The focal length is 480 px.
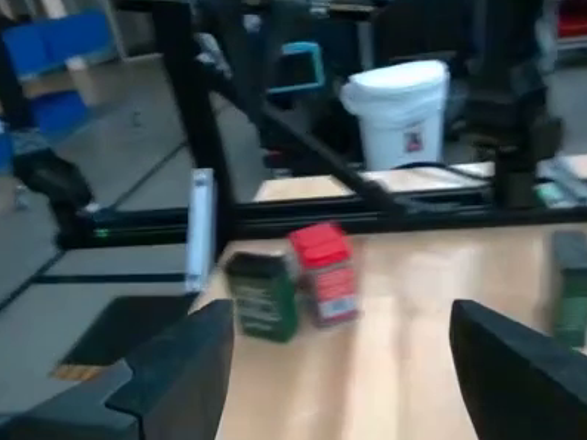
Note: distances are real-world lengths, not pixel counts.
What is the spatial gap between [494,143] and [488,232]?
0.344ft

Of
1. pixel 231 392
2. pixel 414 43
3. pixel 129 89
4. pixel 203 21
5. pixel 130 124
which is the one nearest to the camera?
pixel 203 21

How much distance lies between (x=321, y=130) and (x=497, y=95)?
2.28 meters

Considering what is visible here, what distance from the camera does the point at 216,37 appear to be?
32.1cm

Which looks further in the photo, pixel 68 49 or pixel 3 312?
pixel 68 49

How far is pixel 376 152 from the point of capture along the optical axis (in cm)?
244.1

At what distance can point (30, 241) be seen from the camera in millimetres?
2890

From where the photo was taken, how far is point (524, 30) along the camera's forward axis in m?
0.47

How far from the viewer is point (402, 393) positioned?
37.8 centimetres

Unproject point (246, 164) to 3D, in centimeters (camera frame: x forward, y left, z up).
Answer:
(308.2, 30.2, 35.2)

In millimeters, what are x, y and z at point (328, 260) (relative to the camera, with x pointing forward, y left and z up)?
(425, -32, -36)

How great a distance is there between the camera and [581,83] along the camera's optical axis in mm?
3542

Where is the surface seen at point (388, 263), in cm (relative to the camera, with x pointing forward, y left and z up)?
(54.0, -10.7, -5.0)

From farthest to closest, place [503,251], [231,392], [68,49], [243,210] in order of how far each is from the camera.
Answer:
[68,49], [243,210], [503,251], [231,392]

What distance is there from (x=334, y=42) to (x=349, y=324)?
2.35 m

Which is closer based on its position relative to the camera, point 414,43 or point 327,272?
point 327,272

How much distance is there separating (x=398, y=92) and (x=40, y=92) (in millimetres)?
3800

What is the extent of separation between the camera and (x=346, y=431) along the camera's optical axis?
356 millimetres

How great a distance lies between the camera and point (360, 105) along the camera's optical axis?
2.33 m

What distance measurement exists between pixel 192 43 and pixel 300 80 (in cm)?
210.3

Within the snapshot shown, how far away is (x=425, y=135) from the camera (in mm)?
2390

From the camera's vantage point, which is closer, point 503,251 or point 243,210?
point 503,251

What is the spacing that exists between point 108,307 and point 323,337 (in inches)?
72.46
